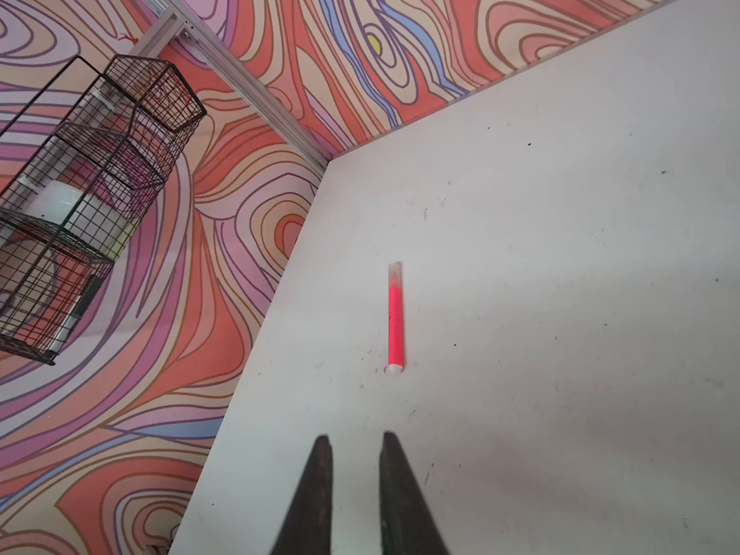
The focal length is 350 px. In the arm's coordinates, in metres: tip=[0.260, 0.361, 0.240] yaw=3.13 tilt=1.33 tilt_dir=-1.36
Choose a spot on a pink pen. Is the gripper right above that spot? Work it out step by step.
Pink pen: pixel (394, 368)
Spot straight below the gripper: (594, 547)
Gap right in the picture ~ -0.129 m
Gap up in the picture ~ 0.153 m
Picture right, in the arm's axes = (cos(yaw), sin(yaw)) = (cos(3.13), sin(3.13)) = (-1.000, 0.012)
Picture up, in the arm's axes = (-sin(yaw), cos(yaw)) = (-0.012, -1.000)
Move = gap right * picture right + gap up * picture up = -0.129 * (-1.000, 0.012) + 0.153 * (-0.012, -1.000) = (0.127, -0.155) m
New position = tip + move = (0.260, 0.361) + (0.127, -0.155) = (0.387, 0.206) m
Distance to move = sqrt(0.127**2 + (-0.155)**2) = 0.200 m
Lined up (within 0.02 m)? 0.200 >= 0.02, so no
